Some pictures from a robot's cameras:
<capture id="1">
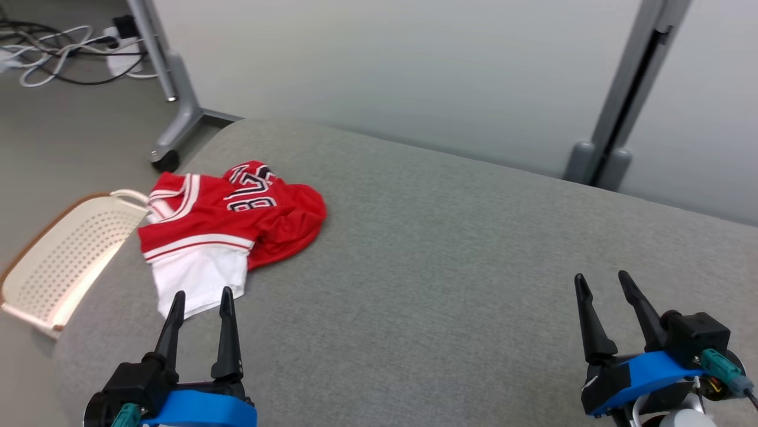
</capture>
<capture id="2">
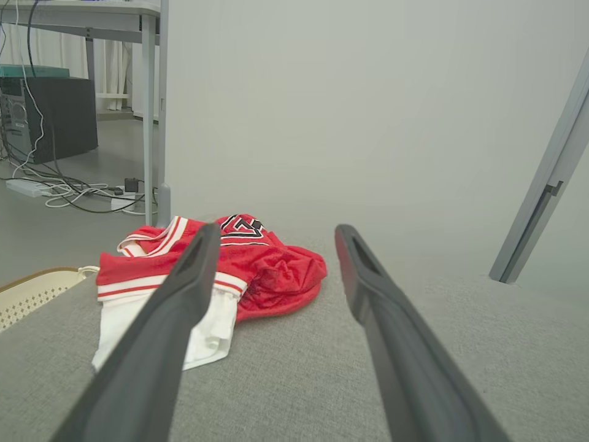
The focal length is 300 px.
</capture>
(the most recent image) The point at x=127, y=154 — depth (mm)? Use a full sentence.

From the lens, the point at x=127, y=154 is about 2020 millimeters away.

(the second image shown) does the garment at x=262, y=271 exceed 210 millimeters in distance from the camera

yes

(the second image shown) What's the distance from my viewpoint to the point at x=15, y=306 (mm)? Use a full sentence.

Measured from the camera, the point at x=15, y=306 is 600 millimeters away.

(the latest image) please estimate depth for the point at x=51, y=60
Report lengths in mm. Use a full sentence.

The depth of the point at x=51, y=60 is 2418 millimeters.

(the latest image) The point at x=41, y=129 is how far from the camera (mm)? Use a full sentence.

Relative to the camera, the point at x=41, y=129 sits at a depth of 1540 millimeters.

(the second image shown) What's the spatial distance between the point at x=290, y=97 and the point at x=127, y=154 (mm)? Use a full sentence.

A straight line from the point at x=290, y=97 to the point at x=127, y=154 would be 1705 millimeters long.

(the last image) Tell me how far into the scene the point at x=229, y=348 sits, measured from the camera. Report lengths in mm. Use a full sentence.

The distance between the lens and the point at x=229, y=348 is 261 millimeters.

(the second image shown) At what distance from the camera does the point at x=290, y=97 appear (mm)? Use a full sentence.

Along the camera's viewing axis, the point at x=290, y=97 is 758 millimeters out.

